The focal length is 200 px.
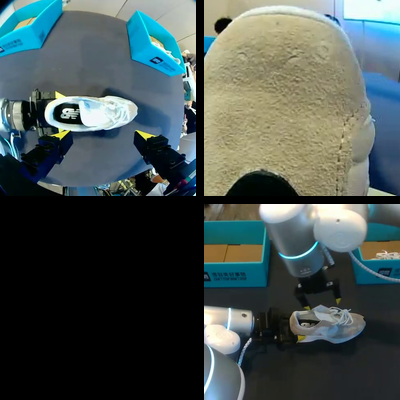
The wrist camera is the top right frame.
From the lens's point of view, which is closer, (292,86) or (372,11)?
(292,86)

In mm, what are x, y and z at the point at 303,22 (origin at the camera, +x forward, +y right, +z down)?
(76, 1, -31)

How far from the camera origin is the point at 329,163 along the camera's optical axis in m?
0.07

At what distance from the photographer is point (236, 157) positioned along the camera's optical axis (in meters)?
0.07

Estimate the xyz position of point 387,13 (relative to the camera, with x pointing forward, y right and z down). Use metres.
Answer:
(1.652, 0.848, -0.833)

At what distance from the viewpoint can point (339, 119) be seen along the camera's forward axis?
7.6 cm

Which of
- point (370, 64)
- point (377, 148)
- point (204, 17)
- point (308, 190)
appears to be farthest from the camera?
point (204, 17)

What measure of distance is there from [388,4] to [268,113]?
200.6 cm

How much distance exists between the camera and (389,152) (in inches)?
8.34

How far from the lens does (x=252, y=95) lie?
0.241 ft

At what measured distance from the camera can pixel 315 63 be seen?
0.07 metres

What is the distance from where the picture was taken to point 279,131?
7.1cm

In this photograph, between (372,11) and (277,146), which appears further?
(372,11)

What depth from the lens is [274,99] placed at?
73mm

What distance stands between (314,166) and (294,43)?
0.154ft

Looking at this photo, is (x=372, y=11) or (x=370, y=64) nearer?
(x=372, y=11)

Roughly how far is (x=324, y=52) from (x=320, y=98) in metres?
0.02

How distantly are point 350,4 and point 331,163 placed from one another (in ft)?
6.69

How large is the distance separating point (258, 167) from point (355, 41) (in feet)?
6.89

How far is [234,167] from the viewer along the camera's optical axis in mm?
69

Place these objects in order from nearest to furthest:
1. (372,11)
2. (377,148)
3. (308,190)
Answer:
(308,190) → (377,148) → (372,11)

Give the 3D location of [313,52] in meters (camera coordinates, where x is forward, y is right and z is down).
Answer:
(0.075, 0.004, -0.018)

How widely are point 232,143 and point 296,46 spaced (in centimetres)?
4.5
